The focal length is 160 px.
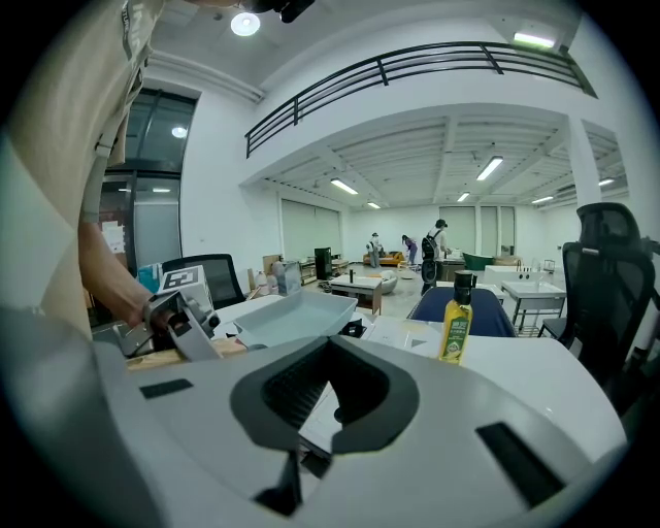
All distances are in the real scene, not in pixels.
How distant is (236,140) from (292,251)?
10.600 ft

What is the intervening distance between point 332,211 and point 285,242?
2.757m

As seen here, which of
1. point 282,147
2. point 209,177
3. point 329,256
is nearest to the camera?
point 282,147

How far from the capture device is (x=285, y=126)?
2.204 m

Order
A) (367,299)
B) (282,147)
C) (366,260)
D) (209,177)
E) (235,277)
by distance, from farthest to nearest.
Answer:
(366,260) → (209,177) → (282,147) → (367,299) → (235,277)

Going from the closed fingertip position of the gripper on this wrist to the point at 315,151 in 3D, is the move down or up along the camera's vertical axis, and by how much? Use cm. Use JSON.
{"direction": "up", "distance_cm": 171.6}

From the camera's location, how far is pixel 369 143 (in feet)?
7.334

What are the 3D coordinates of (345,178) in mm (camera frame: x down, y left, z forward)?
(-2067, -403, 3667)

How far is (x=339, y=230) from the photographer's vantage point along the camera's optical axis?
665.4 cm

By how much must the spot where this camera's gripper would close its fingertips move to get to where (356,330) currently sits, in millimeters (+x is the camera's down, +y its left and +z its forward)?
(95, -63, 204)

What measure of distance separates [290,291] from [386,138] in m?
3.752

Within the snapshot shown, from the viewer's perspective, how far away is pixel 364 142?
7.234 feet

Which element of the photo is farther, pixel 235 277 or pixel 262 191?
pixel 262 191

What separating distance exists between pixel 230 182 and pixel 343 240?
514.3cm

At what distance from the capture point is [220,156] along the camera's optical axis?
98.66 inches

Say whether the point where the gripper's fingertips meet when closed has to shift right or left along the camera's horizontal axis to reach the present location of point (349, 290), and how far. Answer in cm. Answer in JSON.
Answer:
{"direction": "right", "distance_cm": 24.3}

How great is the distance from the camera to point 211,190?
8.273 ft

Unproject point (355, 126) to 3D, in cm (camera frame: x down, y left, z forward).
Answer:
(-160.7, -30.2, 151.1)

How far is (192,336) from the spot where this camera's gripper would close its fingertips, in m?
0.159

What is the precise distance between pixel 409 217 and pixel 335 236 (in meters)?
3.154

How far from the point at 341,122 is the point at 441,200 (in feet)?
17.099

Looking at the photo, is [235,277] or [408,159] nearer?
[235,277]

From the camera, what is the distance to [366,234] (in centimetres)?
670.4

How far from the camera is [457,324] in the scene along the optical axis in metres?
0.233

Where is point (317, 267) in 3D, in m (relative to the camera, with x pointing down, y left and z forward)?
(0.234, 0.430, 5.138)

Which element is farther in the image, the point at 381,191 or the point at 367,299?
the point at 381,191

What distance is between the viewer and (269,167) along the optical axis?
8.016 ft
